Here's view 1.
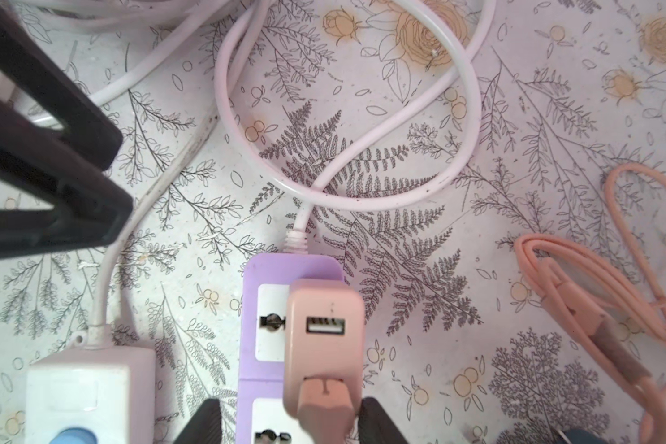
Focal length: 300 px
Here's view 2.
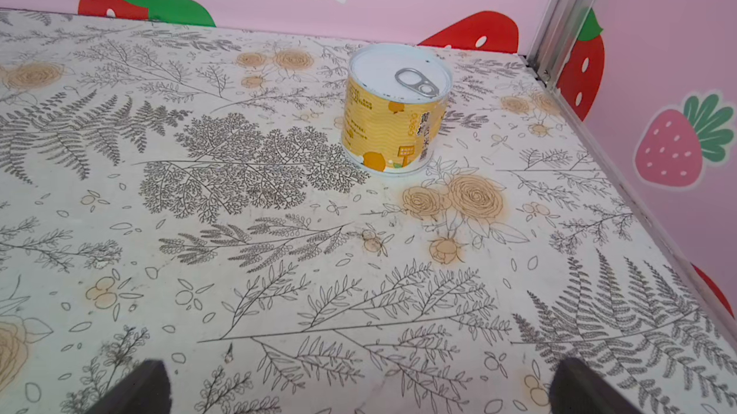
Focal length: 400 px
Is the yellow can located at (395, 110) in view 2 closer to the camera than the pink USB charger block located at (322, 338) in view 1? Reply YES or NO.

NO

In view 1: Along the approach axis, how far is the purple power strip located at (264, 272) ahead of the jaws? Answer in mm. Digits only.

63

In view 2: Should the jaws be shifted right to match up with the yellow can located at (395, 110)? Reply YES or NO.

YES

